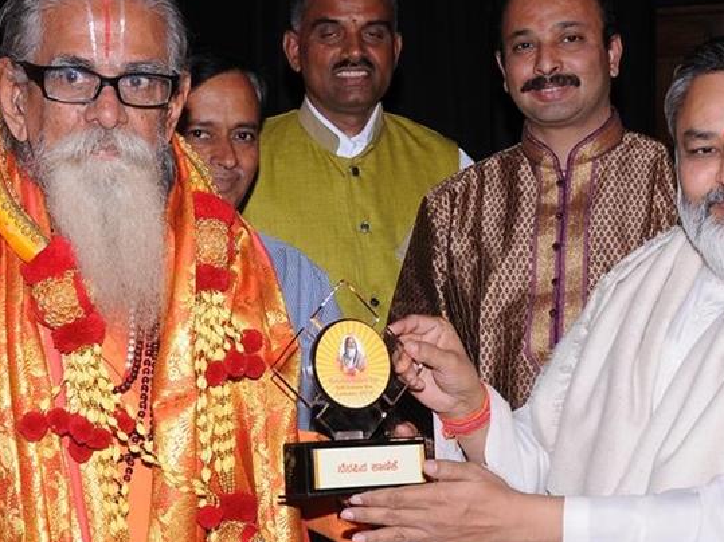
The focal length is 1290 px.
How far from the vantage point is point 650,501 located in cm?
217

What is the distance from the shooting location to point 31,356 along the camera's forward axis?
223cm

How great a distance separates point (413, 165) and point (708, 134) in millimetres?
1819

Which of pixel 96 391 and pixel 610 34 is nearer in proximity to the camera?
pixel 96 391

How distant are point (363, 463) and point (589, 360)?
671 mm

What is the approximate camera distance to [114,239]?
92.7 inches

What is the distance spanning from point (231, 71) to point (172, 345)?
3.99ft

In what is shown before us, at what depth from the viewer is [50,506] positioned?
7.11 feet

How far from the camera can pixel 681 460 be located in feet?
7.47

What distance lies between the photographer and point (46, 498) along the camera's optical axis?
217 cm

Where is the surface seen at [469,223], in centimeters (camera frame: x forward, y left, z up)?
(363, -30, 13)

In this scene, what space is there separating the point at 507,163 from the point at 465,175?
0.41 feet

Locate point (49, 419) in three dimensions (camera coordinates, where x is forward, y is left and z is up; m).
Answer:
(2.18, 0.53, -0.25)

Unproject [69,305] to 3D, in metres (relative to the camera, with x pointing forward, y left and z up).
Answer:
(2.25, 0.51, -0.06)

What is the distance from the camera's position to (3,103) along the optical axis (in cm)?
239

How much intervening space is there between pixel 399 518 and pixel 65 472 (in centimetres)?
57

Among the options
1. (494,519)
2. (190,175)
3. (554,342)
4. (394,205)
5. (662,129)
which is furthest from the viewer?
(662,129)

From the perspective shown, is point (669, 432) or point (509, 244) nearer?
point (669, 432)

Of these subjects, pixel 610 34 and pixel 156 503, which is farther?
pixel 610 34

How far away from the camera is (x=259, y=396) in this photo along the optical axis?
96.6 inches

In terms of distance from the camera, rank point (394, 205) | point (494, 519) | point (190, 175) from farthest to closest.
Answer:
point (394, 205), point (190, 175), point (494, 519)

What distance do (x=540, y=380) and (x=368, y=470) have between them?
72 cm

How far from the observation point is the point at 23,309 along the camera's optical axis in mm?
2256
